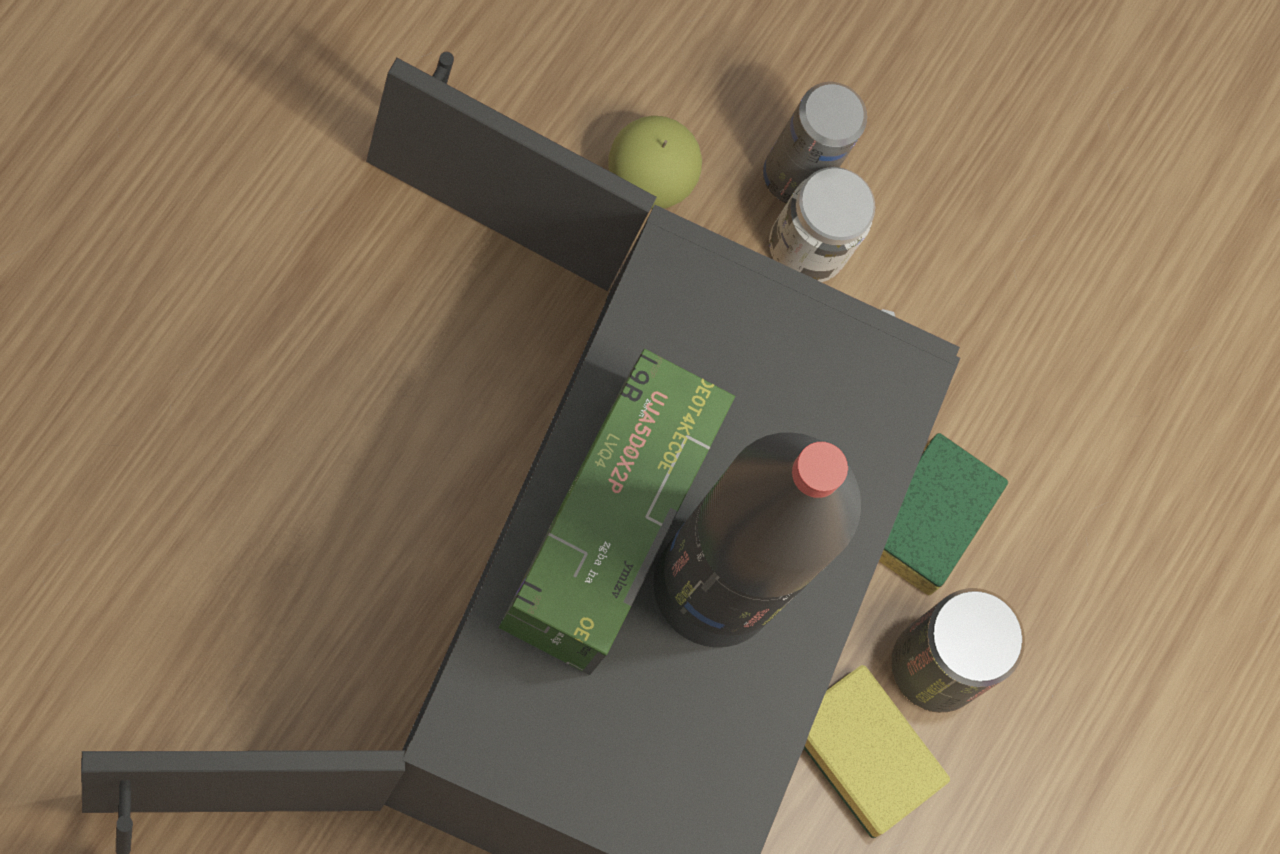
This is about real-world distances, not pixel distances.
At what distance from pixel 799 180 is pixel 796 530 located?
556mm

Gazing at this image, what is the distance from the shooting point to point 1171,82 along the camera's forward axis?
7.764 ft

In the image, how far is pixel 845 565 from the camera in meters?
2.00

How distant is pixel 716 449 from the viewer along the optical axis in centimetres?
201.2

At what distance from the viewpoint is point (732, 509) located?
5.739ft

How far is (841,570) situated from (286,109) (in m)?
0.58

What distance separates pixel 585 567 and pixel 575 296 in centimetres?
37.5

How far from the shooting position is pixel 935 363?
6.763ft

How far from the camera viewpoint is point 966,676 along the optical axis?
6.796 ft

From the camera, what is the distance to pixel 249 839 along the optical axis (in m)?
2.05

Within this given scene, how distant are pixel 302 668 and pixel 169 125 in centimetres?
43.8

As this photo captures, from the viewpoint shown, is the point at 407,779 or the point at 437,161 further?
the point at 437,161

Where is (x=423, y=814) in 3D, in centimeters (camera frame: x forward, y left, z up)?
(205.2, 15.6, -27.9)

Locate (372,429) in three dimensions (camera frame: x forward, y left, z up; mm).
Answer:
(2157, 203, -2)

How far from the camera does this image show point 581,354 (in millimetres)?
2205

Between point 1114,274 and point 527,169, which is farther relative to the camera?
point 1114,274

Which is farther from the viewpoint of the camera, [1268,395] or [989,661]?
[1268,395]
